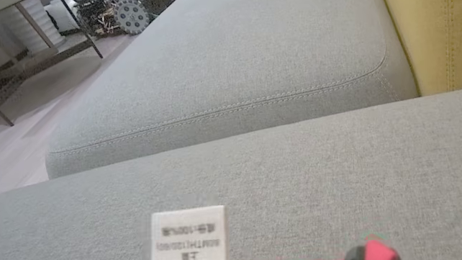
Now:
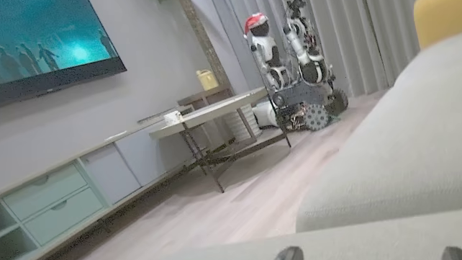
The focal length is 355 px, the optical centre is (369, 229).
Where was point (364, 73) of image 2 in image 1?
out of view
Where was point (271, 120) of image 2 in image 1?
[74, 22]
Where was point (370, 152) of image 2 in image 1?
[139, 63]
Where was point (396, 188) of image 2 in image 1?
[162, 111]
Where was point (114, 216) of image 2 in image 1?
out of view
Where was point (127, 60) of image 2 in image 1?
out of view
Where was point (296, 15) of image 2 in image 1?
out of view
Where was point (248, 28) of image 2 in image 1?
out of view
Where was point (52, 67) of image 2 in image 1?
out of view
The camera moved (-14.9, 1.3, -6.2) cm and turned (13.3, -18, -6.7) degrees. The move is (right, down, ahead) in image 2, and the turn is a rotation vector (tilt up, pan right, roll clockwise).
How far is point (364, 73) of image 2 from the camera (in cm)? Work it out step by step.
In image 1: out of view, so can't triangulate
Depth by eye ≈ 359.3 cm
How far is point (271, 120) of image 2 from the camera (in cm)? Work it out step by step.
In image 1: (74, 22)
Lens distortion: too large to triangulate
Depth by eye ≈ 344.5 cm
